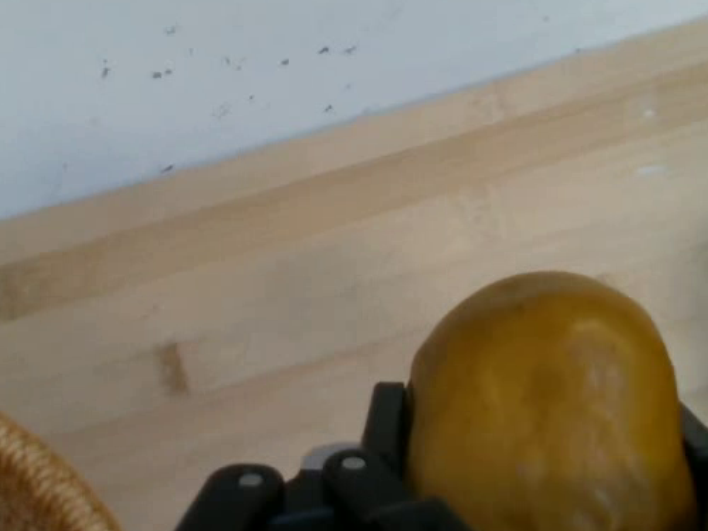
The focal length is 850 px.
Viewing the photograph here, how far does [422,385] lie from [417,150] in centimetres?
18.8

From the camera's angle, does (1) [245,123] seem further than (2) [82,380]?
Yes

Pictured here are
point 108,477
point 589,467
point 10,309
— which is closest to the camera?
point 589,467

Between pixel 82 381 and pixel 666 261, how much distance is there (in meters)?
0.213

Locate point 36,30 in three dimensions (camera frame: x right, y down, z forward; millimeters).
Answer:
(-147, -109, 401)

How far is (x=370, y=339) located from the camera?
0.998 feet

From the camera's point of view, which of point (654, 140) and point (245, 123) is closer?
point (654, 140)

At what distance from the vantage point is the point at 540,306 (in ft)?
0.512

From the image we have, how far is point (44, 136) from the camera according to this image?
1.232 ft

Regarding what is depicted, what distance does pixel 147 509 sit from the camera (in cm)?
28.6

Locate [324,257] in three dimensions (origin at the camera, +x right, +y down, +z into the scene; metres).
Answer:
(-0.011, -0.003, 0.319)

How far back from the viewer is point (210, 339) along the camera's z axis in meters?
0.308

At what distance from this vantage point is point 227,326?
310 millimetres

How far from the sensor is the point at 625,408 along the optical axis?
0.143m

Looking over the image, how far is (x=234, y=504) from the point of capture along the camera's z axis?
125mm

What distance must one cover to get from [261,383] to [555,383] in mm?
170

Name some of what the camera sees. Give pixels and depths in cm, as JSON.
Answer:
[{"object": "yellow-brown fruit", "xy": [555, 418], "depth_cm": 14.2}]

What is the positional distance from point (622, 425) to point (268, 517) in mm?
60
